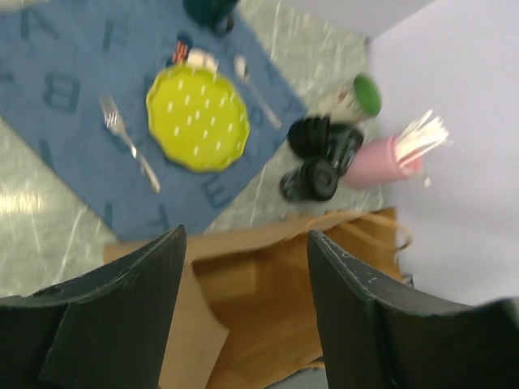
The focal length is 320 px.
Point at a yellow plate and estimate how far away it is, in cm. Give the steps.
Position in the image: (197, 117)
Edges: (164, 69), (230, 164)
Size in pixels = √((230 − 164)² + (164 − 69)²) = 116 px
Actual size ≈ 19.8 cm
Distance = focal length × actual size / size in pixels = 320 × 19.8 / 116 = 54.6 cm
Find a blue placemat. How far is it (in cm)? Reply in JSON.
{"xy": [57, 105], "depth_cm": 45.3}
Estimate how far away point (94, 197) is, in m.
0.462
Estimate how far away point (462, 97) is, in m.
0.764
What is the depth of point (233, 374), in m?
0.245
